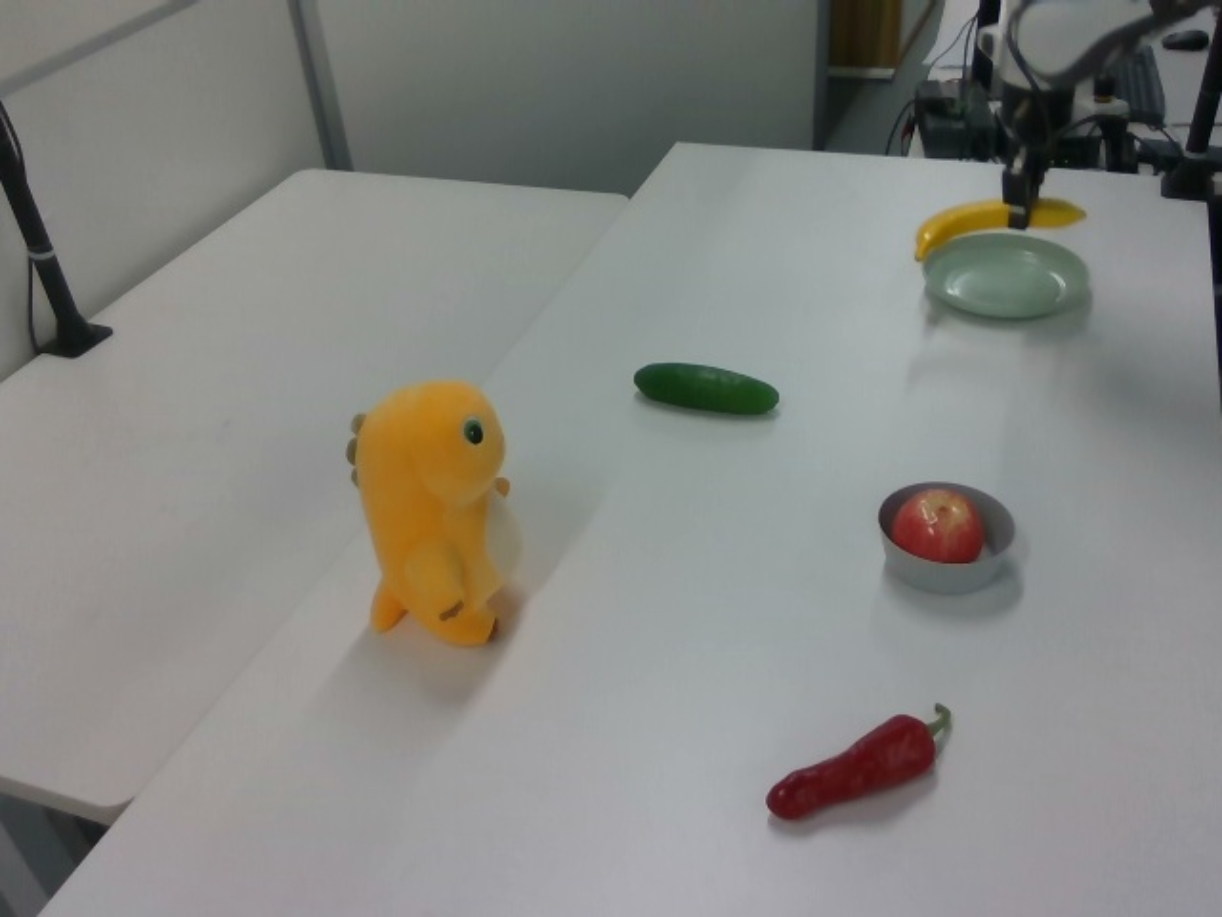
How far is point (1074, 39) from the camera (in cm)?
105.5
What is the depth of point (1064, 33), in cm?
105.7
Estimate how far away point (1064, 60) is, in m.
1.072
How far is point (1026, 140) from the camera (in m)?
1.269
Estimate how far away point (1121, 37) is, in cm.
103.0
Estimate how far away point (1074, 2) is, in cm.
104.4
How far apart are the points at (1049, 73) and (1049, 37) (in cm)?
3.7
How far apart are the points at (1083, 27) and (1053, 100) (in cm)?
19.4
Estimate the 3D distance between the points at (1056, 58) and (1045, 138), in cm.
24.2
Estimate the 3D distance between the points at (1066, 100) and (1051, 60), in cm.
18.0
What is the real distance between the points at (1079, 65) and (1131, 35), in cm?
5.6
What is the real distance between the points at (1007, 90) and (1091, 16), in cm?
21.8
